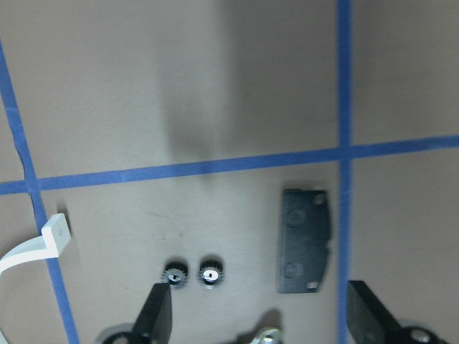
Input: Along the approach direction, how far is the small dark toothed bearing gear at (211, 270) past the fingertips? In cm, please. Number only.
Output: 10.7
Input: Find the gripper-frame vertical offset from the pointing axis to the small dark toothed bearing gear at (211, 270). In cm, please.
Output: 3.4 down
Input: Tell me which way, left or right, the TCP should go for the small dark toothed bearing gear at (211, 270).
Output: left
